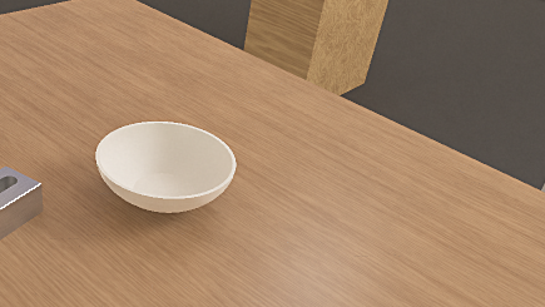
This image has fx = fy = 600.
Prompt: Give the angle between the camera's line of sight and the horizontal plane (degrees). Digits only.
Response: 31

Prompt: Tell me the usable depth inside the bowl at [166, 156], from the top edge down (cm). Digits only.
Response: 4.1

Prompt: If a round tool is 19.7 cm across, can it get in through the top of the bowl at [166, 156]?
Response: no

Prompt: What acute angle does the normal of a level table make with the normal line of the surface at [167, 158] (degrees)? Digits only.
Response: 39

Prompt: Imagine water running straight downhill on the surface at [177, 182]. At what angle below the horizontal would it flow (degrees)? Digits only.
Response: 2

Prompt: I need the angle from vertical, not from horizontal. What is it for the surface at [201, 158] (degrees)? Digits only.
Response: 43

